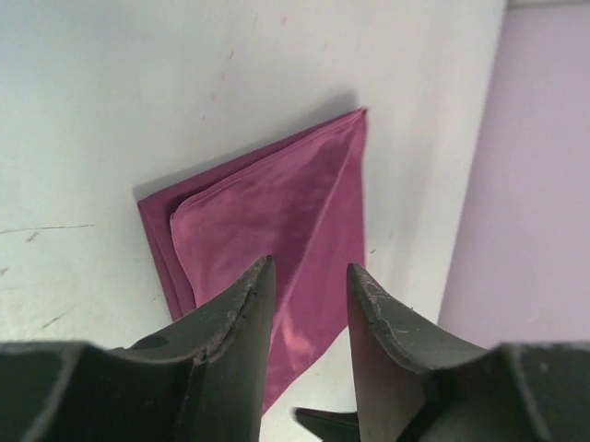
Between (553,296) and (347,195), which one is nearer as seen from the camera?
(347,195)

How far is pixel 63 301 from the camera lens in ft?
0.691

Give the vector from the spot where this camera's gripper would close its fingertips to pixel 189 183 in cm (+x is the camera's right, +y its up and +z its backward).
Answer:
(-7.1, 4.2, -10.1)

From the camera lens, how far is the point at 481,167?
78.4cm

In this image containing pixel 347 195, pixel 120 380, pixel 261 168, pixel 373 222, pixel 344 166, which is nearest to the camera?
pixel 120 380

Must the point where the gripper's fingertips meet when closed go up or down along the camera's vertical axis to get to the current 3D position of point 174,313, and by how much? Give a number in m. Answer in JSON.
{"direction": "down", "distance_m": 0.043}

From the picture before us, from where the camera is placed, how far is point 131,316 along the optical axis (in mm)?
244

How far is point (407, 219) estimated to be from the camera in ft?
1.813

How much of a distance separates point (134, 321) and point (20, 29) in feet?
0.533

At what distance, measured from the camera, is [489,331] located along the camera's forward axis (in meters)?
0.797

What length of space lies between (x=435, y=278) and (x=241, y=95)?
0.578m

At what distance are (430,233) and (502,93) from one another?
0.339 m

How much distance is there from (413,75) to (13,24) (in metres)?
0.405

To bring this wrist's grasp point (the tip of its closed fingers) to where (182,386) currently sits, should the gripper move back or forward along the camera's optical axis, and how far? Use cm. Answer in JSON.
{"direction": "back", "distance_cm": 10.0}

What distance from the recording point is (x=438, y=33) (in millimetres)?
493

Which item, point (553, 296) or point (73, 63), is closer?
point (73, 63)

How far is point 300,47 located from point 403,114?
0.675 ft

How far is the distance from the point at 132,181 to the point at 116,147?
21 millimetres

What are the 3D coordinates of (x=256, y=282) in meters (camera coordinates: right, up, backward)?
(-0.011, -0.018, -0.117)

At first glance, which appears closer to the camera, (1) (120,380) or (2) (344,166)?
(1) (120,380)

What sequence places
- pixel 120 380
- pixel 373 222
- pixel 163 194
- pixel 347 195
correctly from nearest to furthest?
pixel 120 380, pixel 163 194, pixel 347 195, pixel 373 222

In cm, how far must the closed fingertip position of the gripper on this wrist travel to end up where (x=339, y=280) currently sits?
28.9

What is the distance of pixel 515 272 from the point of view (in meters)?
0.757

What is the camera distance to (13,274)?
0.190 meters

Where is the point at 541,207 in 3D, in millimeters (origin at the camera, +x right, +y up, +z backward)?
(465, 25, -723)

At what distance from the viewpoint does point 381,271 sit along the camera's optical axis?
525mm

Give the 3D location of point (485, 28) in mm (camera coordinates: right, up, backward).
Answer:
(308, 313, -624)
